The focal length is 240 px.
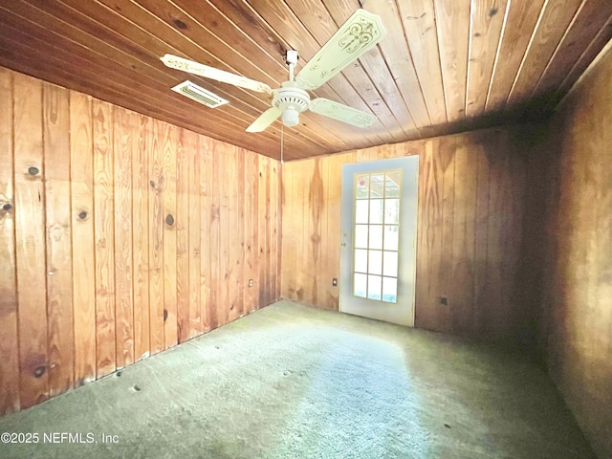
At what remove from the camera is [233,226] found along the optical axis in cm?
296

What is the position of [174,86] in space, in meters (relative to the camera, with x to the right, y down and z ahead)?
(-0.89, -0.97, 1.61)

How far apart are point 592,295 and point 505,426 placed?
90 centimetres

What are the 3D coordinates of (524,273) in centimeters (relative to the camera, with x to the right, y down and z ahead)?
(206, 42, 224)

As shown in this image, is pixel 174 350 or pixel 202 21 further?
pixel 174 350

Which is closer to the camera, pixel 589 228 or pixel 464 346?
pixel 589 228

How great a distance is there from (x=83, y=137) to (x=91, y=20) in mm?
974

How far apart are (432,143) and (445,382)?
2.28 meters

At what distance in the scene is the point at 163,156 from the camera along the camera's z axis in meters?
2.23

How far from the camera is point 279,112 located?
1.43 m

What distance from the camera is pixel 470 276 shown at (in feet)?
8.13

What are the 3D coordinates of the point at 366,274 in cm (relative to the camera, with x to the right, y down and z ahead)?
(78, 58, 304)

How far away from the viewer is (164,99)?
180 cm

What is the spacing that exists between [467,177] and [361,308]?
1922 mm

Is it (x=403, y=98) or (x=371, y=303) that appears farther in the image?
(x=371, y=303)

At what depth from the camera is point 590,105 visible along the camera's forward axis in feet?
4.63

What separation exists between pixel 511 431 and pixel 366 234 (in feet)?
6.69

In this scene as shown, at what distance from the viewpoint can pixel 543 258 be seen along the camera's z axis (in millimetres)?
2023

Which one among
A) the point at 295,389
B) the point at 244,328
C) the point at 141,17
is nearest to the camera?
the point at 141,17

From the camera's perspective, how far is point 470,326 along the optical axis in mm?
2473

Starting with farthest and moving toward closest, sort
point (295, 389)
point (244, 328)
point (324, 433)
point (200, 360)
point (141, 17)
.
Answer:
point (244, 328) → point (200, 360) → point (295, 389) → point (324, 433) → point (141, 17)

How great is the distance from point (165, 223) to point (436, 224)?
2806 mm

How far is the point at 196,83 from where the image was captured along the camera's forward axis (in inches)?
61.3
